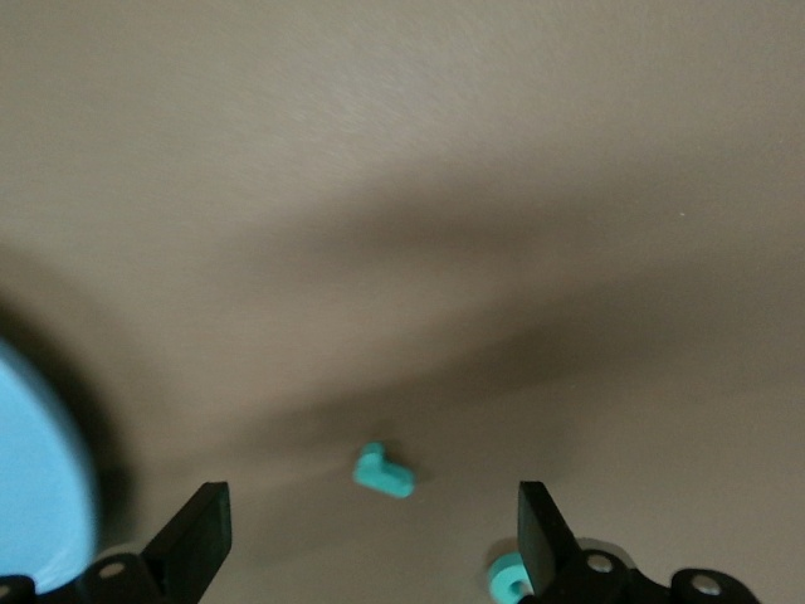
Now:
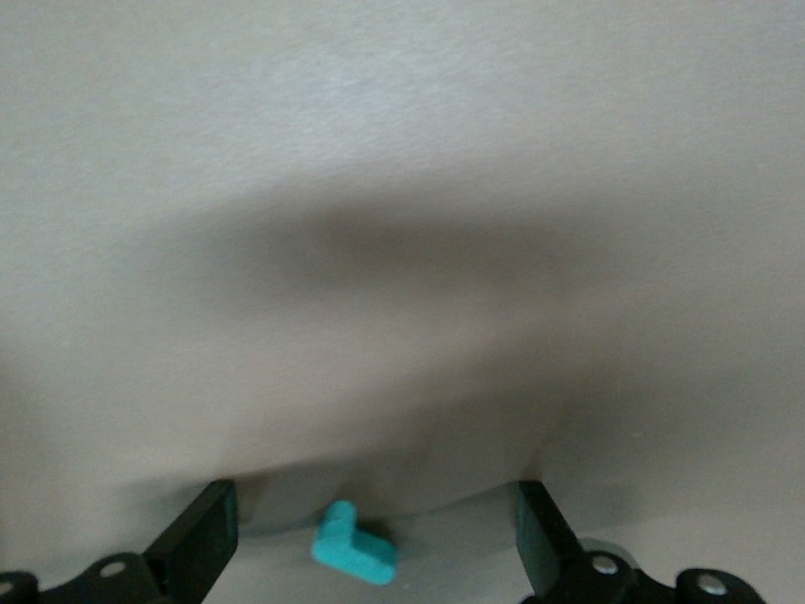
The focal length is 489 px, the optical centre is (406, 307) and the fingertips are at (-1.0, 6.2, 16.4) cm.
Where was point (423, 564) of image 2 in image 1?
[434, 483]
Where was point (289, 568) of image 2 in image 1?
[336, 481]
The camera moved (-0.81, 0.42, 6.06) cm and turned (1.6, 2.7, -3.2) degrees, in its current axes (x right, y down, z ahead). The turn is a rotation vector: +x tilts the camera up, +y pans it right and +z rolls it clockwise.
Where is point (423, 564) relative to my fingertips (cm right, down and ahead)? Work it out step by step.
In image 1: (434, 483)
Lens distortion: small
Without the rotation = (434, 483) rotated by (-1.6, -2.7, 3.2) degrees = (401, 499)
Disparity in y = 499 - 564 = -65 px
Pixels from centre = 499 - 307 = 192 px
Depth = (focal length * move down - pixels from centre * move ahead) / disparity = (489 * 0.42 - 192 * 6.06) / (-65) = (205.38 - 1163.52) / (-65) = -958.14 / (-65) = 14.7 cm
Right of the camera = (x - centre x) * depth / focal length = (423 - 406) * 14.7 / 489 = 0.5 cm
Down from the camera = (y - centre y) * depth / focal length = (564 - 307) * 14.7 / 489 = 7.7 cm
From the fingertips = (right, down, depth) - fingertips = (0.5, 7.7, 14.7) - (-1.0, 6.2, 16.4) = (1.5, 1.5, -1.7) cm
Would the fingertips close on that exact spot? maybe
